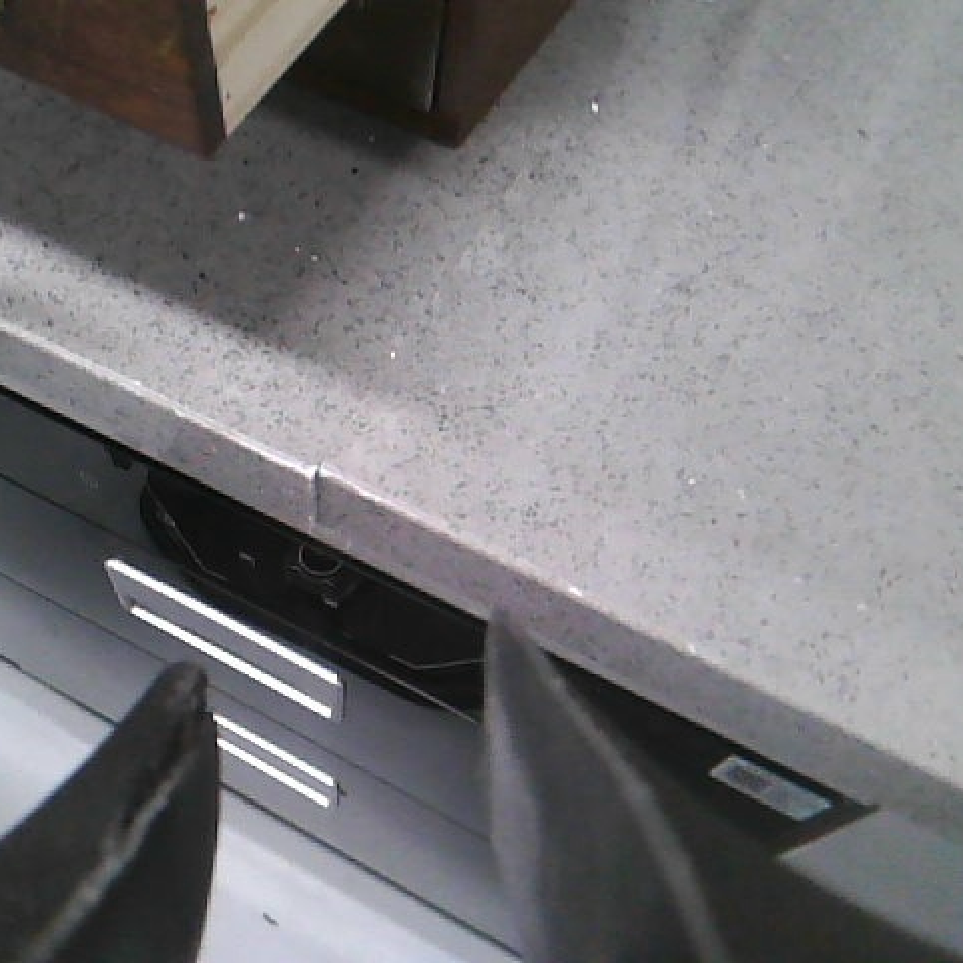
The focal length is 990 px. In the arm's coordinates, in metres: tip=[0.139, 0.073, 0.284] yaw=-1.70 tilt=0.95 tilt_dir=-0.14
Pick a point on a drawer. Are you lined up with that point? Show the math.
Drawer: at (179, 69)
Going straight down, the gripper lands at: (359, 951)
Offset right in the picture ~ -0.042 m
Offset up in the picture ~ 0.182 m
Picture right, in the arm's axes = (cos(yaw), sin(yaw)) = (cos(-1.70), sin(-1.70)) = (-0.129, -0.992)
Picture up, in the arm's axes = (-sin(yaw), cos(yaw)) = (0.992, -0.129)
Move = offset right * picture right + offset up * picture up = -0.042 * (-0.129, -0.992) + 0.182 * (0.992, -0.129) = (0.186, 0.018) m
Goal = tip + move = (0.139, 0.073) + (0.186, 0.018) = (0.325, 0.091) m
Length of the move = sqrt(0.186**2 + 0.018**2) = 0.187 m
Lined up (within 0.02 m)? 0.187 >= 0.02, so no
